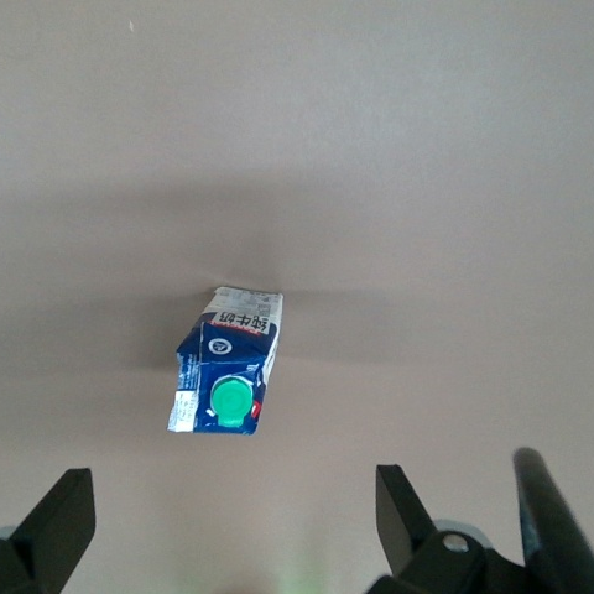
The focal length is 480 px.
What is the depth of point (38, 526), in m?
0.115
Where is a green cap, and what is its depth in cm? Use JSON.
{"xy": [232, 392], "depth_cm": 36.8}
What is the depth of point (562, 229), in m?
0.507
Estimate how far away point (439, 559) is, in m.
0.099
